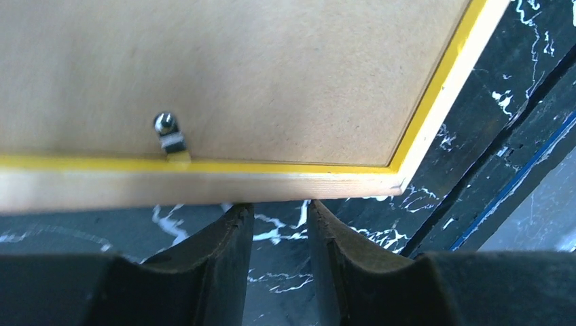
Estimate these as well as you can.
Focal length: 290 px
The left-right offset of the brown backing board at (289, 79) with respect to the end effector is 5 mm right.
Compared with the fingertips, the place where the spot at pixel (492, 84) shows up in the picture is higher.
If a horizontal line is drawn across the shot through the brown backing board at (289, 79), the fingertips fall below it.
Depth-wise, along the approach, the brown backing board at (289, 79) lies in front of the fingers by 20 mm.
